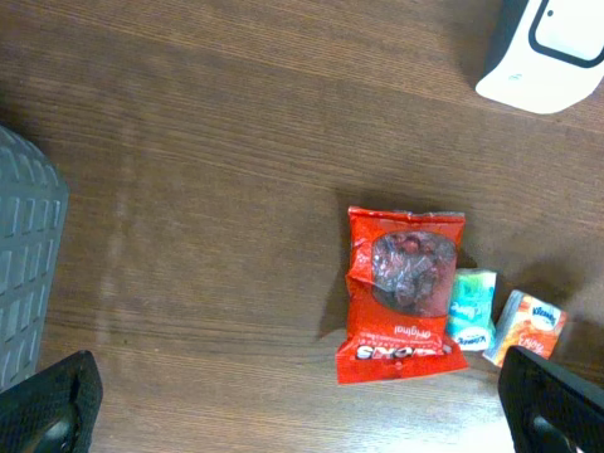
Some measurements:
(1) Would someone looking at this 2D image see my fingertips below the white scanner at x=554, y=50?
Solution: yes
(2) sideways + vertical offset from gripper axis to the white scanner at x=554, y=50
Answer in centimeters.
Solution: 21 centimeters to the right, 6 centimeters up
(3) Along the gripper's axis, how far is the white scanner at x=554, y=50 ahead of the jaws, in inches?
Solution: 12 inches
